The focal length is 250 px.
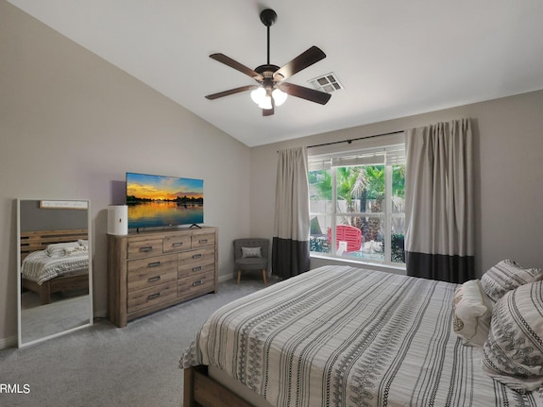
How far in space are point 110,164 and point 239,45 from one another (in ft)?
6.59

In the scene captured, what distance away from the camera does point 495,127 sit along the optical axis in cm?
274

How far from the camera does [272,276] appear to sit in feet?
14.6

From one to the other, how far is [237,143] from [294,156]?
1149 millimetres

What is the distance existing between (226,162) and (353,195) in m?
2.20

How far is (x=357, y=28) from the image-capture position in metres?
2.11

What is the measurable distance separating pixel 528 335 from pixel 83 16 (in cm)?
390

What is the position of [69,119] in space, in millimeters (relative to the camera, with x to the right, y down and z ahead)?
(-2172, -901, 2610)

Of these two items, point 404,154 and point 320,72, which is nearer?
point 320,72

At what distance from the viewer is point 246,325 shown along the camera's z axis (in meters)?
1.37

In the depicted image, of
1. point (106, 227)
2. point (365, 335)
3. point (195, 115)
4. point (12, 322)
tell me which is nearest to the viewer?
point (365, 335)

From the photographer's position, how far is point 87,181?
2.76 m

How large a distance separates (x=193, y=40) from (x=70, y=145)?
1722 millimetres

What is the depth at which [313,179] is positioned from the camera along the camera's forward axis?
13.8 feet

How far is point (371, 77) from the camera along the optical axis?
2644 millimetres

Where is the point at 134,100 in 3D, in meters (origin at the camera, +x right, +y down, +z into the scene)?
(-1.75, -1.31, 3.13)

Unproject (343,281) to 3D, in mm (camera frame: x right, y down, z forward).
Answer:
(620, 681, 2183)

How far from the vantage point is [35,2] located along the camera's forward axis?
2228 millimetres

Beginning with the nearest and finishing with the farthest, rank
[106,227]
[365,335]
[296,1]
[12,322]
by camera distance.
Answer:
[365,335] → [296,1] → [12,322] → [106,227]

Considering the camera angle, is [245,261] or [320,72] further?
[245,261]

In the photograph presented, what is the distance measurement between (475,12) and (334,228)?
111 inches

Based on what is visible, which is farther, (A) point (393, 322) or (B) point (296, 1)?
(B) point (296, 1)

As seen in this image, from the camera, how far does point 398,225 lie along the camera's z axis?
346cm
